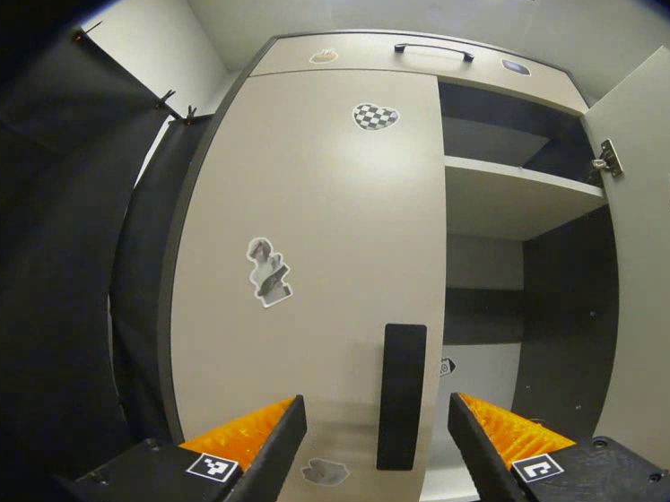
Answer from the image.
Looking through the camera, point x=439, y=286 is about 22.0 cm away.
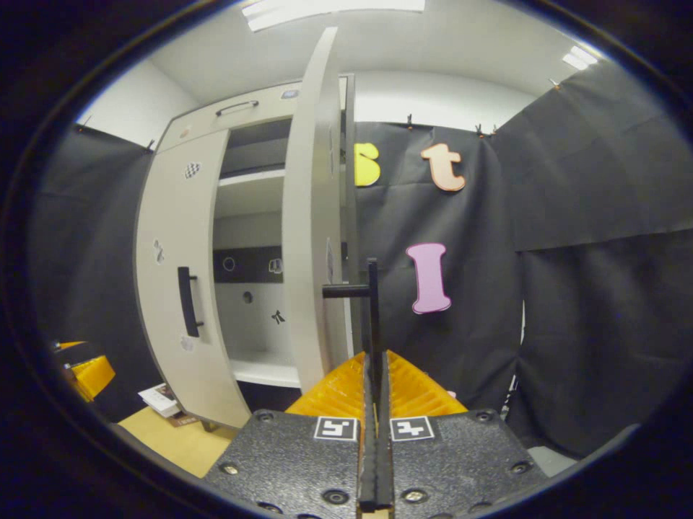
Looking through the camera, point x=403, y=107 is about 98.4 cm away.
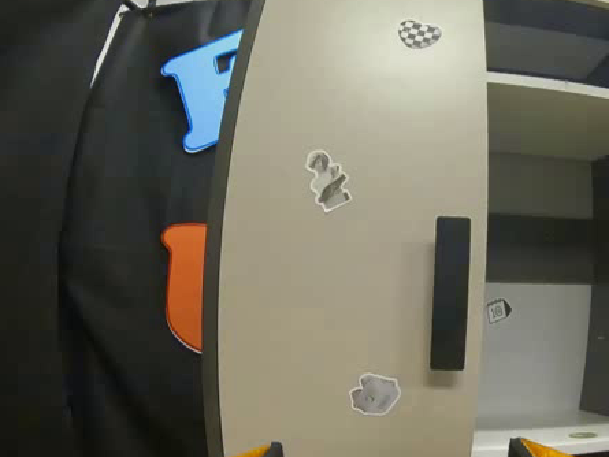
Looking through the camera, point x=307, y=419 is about 37.8 cm away.
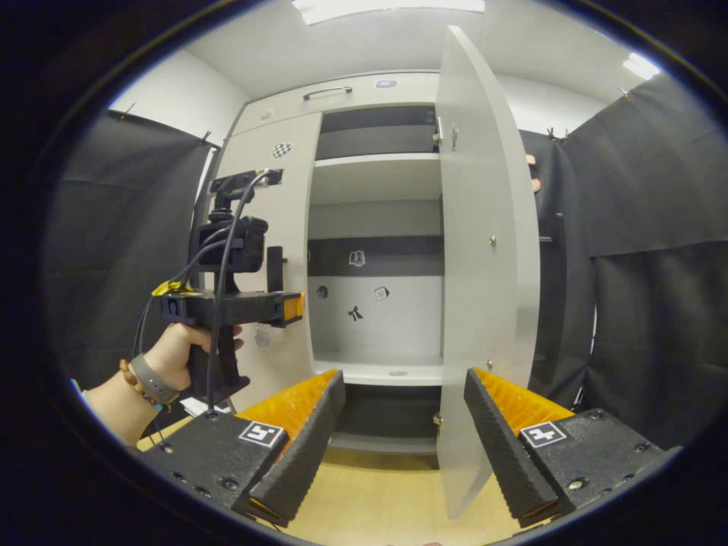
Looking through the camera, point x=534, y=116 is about 79.7 cm away.
